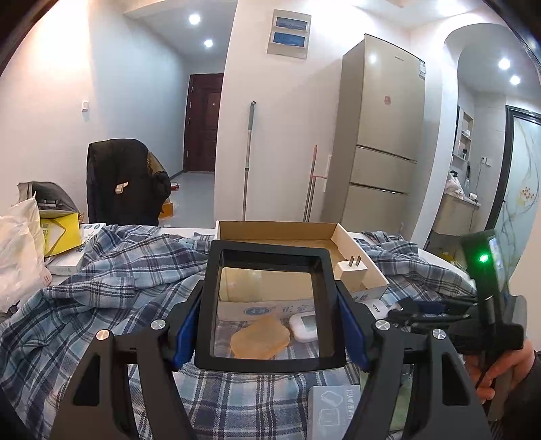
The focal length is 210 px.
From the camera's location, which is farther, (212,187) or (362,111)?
(212,187)

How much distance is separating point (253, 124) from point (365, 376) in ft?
5.418

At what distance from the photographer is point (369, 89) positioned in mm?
953

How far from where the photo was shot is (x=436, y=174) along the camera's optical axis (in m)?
1.251

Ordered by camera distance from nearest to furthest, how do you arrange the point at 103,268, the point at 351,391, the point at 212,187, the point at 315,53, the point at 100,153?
the point at 351,391, the point at 103,268, the point at 100,153, the point at 315,53, the point at 212,187

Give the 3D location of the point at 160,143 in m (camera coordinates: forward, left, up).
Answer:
(2.795, 1.766, 1.365)

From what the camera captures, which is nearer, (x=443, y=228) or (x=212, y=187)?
(x=443, y=228)

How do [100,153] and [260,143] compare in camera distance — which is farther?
[260,143]

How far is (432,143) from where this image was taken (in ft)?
3.884

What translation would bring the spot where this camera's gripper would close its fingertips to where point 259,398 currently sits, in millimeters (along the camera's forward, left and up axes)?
(12, 10, -120)

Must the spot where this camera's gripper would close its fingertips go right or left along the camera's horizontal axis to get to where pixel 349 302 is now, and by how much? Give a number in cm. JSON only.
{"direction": "right", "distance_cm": 3.8}

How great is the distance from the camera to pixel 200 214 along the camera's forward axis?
2.269 m

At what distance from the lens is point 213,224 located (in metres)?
2.070

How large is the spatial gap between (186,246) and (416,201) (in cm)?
179.6

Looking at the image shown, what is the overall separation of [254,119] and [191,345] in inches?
65.26

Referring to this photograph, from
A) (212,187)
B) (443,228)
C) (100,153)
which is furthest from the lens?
(212,187)

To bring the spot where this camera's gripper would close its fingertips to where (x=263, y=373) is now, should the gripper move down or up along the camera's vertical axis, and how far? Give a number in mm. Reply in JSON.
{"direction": "down", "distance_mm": 26}

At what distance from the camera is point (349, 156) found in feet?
4.019

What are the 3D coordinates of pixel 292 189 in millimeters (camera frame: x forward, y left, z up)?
(1710, -190, 327)

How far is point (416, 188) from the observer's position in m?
1.434

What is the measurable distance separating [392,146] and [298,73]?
0.919 meters

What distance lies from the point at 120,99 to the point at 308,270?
8.559ft

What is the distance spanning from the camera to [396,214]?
1.323 m

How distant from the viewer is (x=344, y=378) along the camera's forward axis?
0.165 metres

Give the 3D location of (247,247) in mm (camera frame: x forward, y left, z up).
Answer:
(120, 13, -11)

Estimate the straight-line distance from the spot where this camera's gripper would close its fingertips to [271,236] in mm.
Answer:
259

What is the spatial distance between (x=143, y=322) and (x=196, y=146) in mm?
4318
